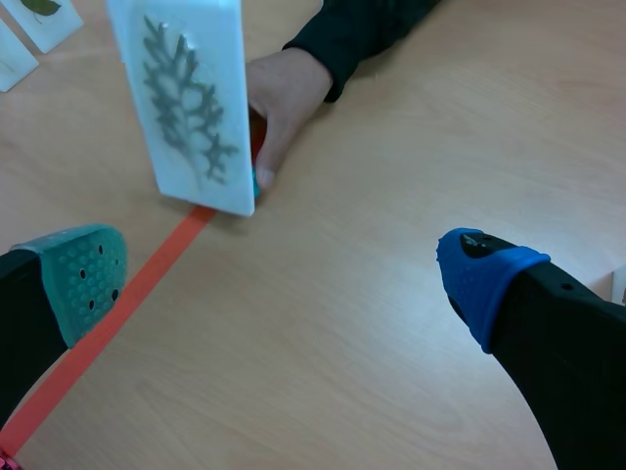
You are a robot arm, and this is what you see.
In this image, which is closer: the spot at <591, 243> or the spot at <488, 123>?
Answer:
the spot at <591, 243>
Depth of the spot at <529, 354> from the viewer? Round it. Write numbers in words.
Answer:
three inches
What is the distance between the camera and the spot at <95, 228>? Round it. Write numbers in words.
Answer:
four inches
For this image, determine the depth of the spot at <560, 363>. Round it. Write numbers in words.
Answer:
three inches
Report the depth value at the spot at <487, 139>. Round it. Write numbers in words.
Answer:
fourteen inches
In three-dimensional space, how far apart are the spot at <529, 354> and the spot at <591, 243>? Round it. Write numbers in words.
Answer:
eleven inches
